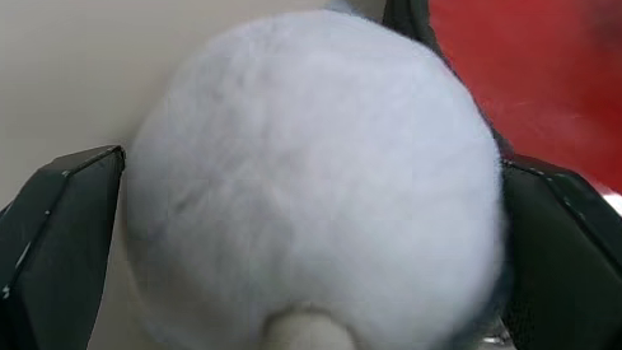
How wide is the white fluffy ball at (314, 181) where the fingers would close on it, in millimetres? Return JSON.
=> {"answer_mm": 64}
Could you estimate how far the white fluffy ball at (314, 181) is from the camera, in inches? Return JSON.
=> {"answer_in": 2.8}
